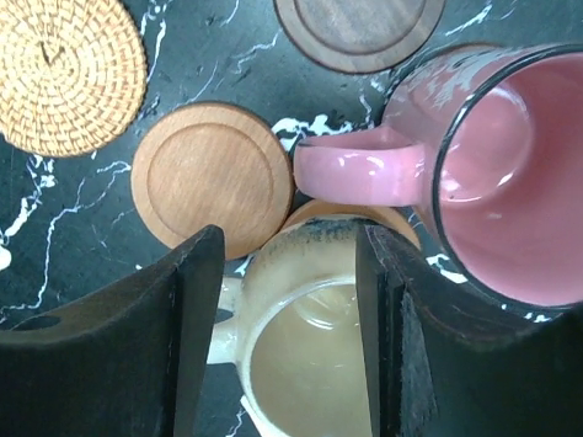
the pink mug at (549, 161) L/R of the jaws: right
